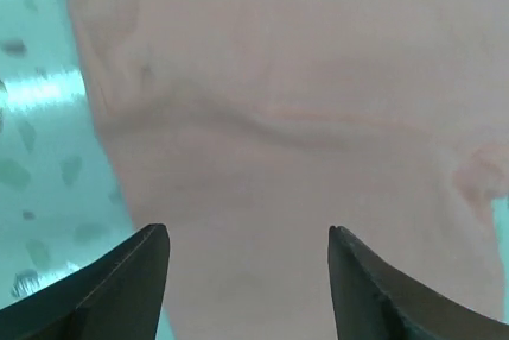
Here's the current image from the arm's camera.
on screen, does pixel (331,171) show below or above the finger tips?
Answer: above
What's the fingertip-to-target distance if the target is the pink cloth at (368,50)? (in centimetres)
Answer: 13
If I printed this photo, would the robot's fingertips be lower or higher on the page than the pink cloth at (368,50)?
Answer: lower
